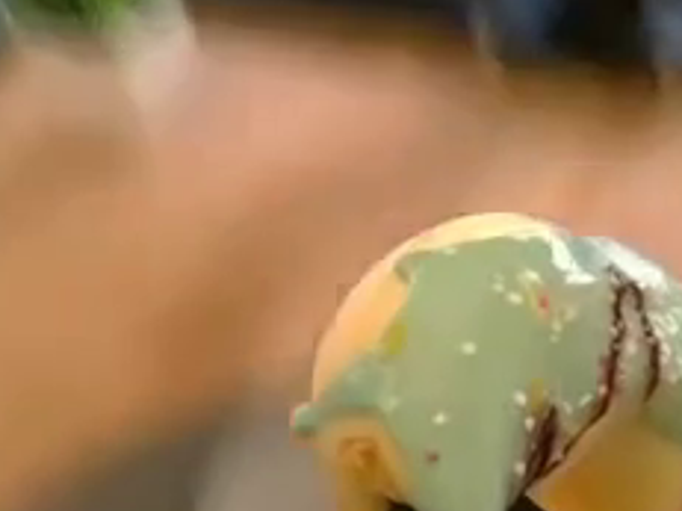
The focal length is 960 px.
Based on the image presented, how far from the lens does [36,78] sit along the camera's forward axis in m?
0.533

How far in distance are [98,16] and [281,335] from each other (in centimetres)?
18.4

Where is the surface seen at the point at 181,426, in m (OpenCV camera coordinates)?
(-0.065, 0.070, 0.383)

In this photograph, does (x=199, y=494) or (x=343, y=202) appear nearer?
(x=199, y=494)

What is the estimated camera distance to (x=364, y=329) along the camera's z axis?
0.366 feet

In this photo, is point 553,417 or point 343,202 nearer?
point 553,417

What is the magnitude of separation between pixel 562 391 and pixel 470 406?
0.014 metres

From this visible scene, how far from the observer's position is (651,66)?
1.876ft

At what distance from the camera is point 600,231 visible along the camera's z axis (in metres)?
0.464

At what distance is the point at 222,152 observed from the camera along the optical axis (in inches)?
21.12

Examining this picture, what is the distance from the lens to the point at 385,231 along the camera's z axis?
47.4 cm

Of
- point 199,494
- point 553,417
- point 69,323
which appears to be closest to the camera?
point 553,417

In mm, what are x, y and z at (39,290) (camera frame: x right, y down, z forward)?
(-143, 18, 456)

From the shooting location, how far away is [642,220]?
1.538 feet

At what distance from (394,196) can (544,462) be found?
396 millimetres

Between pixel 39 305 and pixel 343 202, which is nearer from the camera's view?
pixel 39 305

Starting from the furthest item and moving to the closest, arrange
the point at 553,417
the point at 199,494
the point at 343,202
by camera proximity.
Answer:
the point at 343,202 > the point at 199,494 > the point at 553,417

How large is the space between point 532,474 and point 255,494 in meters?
0.252

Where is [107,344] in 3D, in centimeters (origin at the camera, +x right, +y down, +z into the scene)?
(-10.4, 4.0, 42.4)

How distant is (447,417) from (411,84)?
497mm

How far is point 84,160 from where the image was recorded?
1.769 feet

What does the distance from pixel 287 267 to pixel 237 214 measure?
51 mm

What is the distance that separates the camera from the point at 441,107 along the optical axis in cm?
55.8
